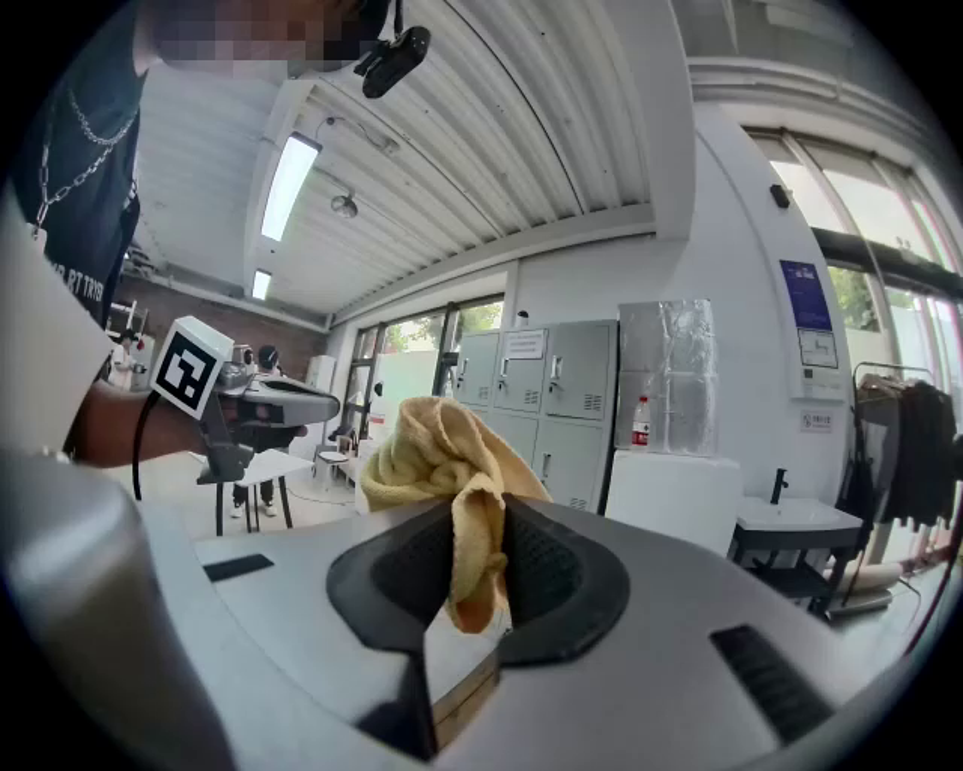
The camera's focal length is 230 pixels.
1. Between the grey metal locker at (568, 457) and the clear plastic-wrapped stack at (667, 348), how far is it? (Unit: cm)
Approx. 65.4 cm
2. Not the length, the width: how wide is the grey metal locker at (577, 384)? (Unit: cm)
Approx. 27.5 cm
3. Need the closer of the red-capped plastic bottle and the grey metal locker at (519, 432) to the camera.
The red-capped plastic bottle
